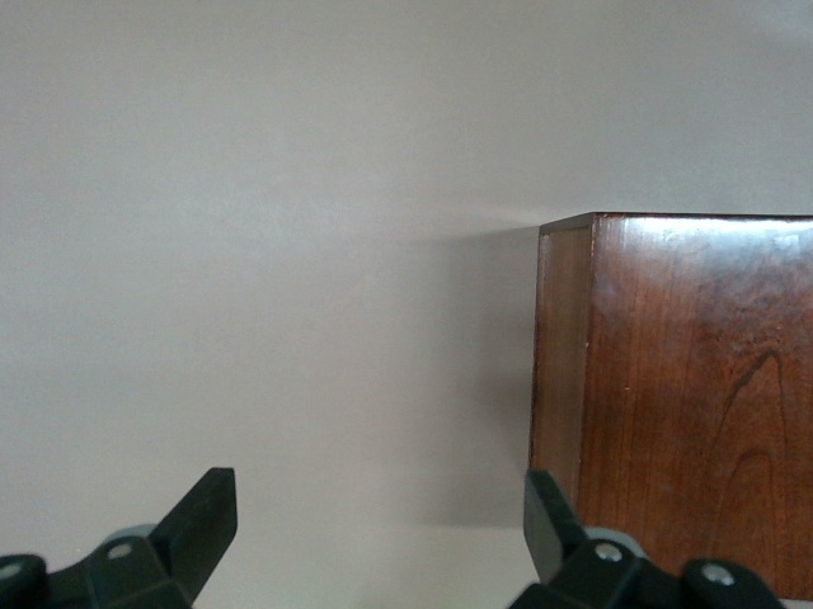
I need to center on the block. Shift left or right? right
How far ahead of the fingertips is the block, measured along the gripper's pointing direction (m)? 0.259 m
